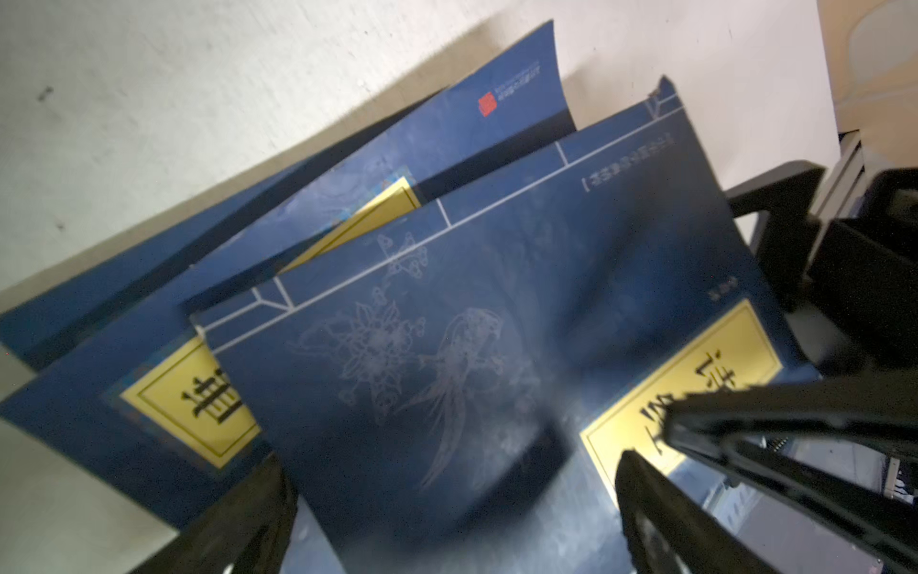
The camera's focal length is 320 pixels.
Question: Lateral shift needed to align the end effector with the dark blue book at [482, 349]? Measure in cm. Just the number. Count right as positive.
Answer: 0.9

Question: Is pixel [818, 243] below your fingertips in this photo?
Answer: no

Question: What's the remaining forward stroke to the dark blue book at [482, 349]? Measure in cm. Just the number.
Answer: 2.7

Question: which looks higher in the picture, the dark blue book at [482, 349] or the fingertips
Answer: the dark blue book at [482, 349]

